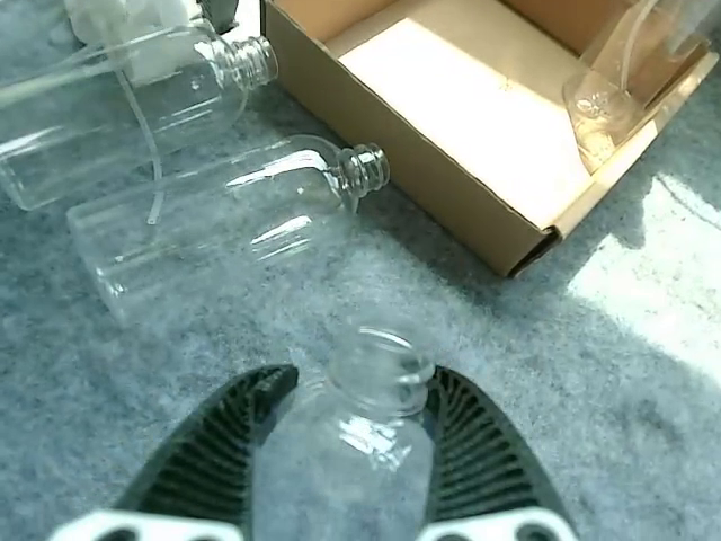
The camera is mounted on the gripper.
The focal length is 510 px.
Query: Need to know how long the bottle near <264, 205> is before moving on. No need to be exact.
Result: About 12 centimeters.
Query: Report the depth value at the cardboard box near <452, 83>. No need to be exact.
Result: About 26 centimeters.
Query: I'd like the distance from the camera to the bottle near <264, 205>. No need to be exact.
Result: About 21 centimeters.
